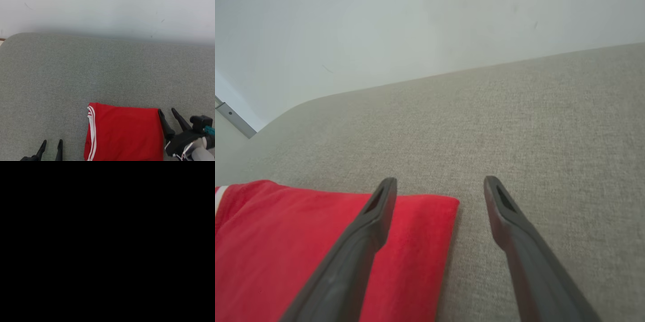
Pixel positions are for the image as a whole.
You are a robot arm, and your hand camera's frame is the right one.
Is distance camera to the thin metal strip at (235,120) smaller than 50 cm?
No
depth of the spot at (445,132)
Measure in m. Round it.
Maybe 0.21 m.
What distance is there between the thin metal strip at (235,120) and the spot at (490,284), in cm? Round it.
My estimate is 119 cm.
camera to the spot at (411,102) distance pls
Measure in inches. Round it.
It's roughly 11 in from the lens.
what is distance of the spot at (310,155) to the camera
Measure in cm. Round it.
Close to 28 cm.
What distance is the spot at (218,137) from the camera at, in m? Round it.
0.90 m or so.
